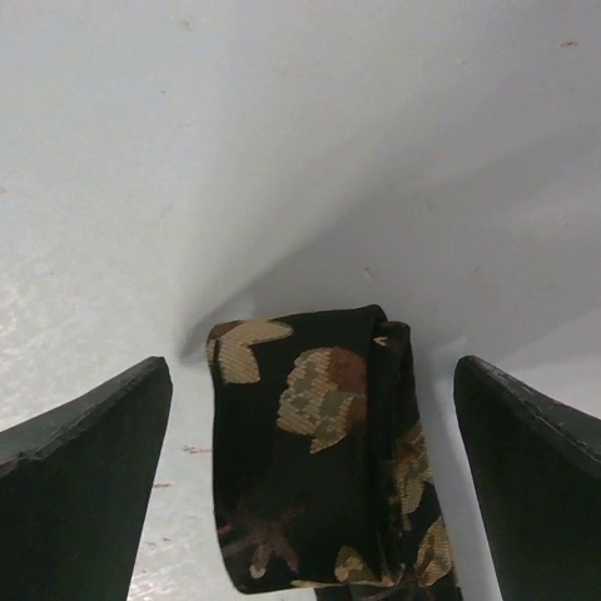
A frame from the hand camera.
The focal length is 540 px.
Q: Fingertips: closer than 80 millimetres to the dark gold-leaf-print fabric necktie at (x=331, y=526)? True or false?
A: True
